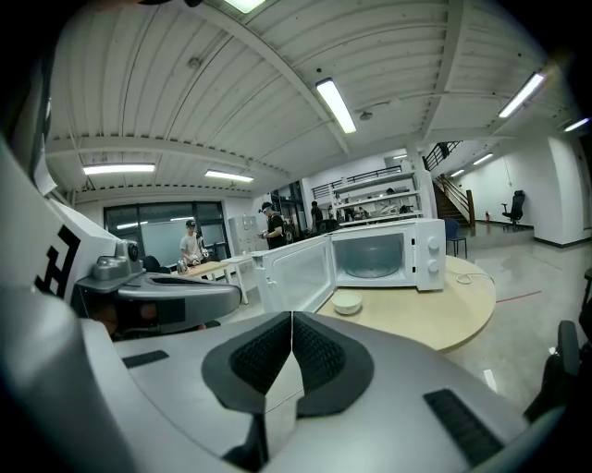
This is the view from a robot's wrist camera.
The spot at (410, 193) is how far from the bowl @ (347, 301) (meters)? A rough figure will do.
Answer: About 3.38 m.
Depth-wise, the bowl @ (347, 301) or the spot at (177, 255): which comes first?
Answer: The bowl @ (347, 301).
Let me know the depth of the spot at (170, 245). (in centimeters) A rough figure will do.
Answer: About 329 cm.
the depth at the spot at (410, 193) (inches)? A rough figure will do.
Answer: About 97 in.
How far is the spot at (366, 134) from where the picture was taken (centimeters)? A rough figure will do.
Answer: About 245 cm.
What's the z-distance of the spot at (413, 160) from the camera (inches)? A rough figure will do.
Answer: About 94 in.
